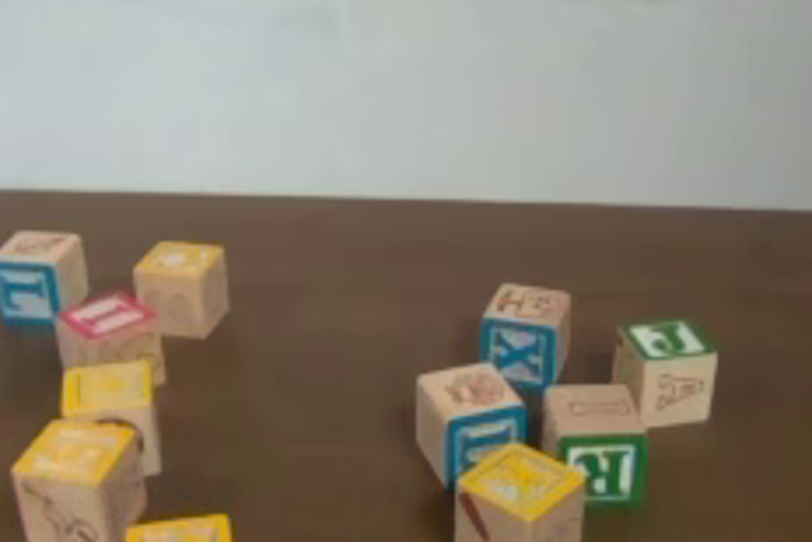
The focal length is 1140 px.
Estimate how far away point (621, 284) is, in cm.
55.6
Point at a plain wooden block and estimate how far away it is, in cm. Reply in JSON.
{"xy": [183, 267], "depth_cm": 49.9}
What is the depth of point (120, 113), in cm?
62.6
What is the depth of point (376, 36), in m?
0.601
